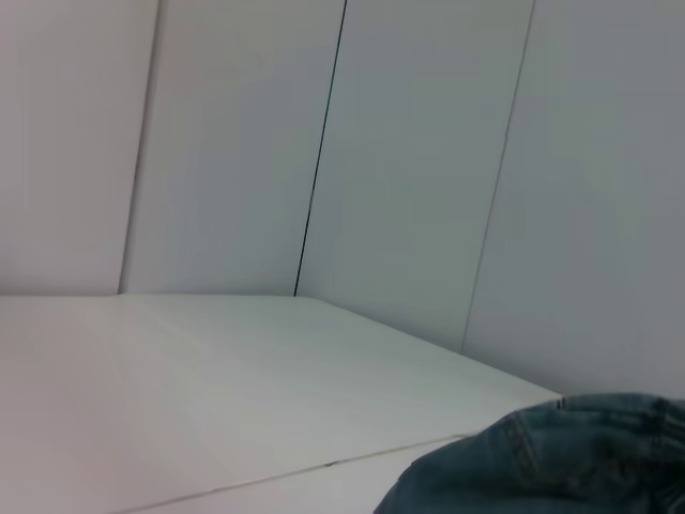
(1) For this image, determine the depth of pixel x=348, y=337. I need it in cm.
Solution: Somewhere near 102.6 centimetres.
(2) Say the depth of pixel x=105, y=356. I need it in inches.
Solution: 29.2 inches or so.
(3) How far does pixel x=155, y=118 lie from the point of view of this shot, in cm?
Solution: It's 101.8 centimetres away.
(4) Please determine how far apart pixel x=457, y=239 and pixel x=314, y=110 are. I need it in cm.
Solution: Straight line: 37.0 centimetres.
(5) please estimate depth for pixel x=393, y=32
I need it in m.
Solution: Estimated at 1.189 metres.
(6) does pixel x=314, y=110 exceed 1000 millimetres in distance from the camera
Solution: yes
